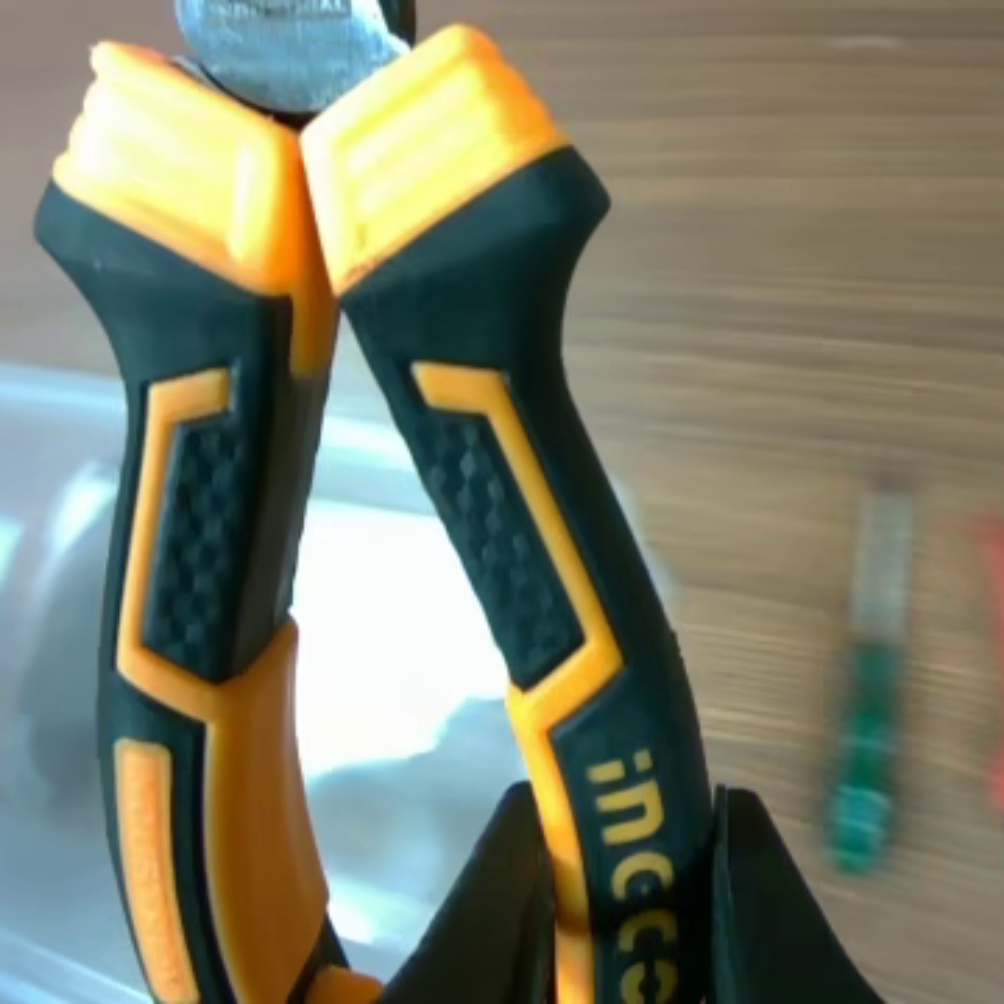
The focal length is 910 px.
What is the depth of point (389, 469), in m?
0.377
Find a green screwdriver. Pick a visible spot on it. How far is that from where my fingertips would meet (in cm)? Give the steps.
Where the fingertips would meet: at (634, 831), depth ≈ 9.5 cm
Green screwdriver: at (888, 511), depth ≈ 32.1 cm
Ahead = object depth − fingertip depth = 32.1 − 9.5 = 22.6 cm
Right of the fingertips ≈ 9.0 cm
Down from the fingertips ≈ -3.0 cm
Total distance = √(ahead² + right² + down²) = √(22.6² + 9.0² + (-3.0)²) = 24.5 cm
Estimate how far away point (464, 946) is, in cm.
6.1
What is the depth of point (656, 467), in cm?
34.9
